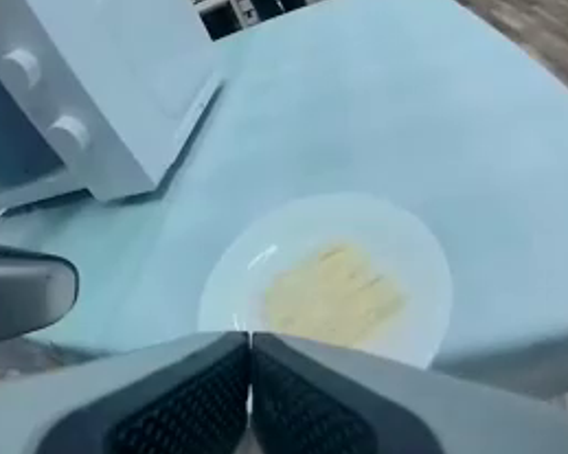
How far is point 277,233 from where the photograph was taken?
23.5 cm

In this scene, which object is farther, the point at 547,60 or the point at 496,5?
the point at 496,5

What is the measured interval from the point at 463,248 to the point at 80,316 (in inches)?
11.74

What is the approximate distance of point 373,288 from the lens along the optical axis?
18.6 cm

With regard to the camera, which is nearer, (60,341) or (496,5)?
(60,341)

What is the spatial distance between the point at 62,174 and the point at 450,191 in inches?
17.41

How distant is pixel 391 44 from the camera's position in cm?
39.3

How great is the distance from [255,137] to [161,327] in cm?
22.1

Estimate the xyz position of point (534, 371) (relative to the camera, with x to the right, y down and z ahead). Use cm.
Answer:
(12.6, 7.7, 14.6)

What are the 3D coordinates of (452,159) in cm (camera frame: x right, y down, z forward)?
(12.6, -4.7, 23.1)

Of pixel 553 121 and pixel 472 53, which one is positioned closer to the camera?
pixel 553 121

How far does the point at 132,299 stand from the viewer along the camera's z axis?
0.834ft

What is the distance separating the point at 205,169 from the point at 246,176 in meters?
0.06

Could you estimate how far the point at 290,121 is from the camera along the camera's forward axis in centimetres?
35.0

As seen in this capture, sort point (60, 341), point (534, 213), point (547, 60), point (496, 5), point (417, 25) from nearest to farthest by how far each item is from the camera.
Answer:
point (534, 213)
point (60, 341)
point (417, 25)
point (547, 60)
point (496, 5)

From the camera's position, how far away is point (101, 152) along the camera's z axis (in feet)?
0.94

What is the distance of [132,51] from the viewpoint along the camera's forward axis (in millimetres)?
291

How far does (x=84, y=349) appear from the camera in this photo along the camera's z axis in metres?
0.24

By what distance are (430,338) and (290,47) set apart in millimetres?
523

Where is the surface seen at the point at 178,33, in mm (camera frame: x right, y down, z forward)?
(-137, -252, 374)

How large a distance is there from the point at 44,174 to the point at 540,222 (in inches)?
21.52

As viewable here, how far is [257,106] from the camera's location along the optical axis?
1.338ft

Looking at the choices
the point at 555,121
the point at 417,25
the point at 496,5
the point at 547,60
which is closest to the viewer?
the point at 555,121
